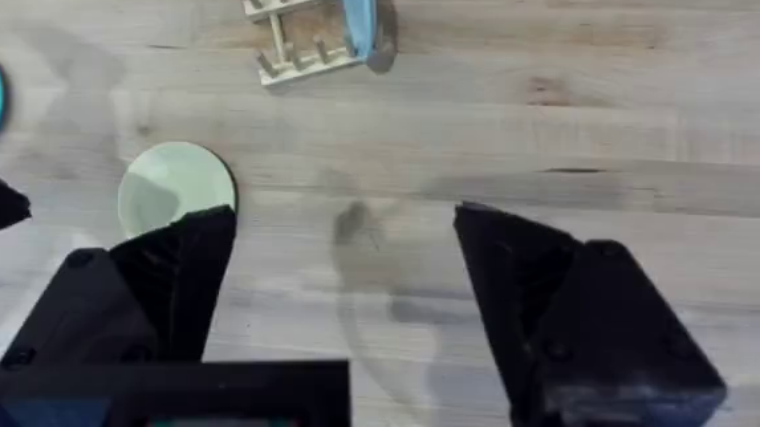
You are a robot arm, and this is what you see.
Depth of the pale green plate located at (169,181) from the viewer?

roughly 18.5 in

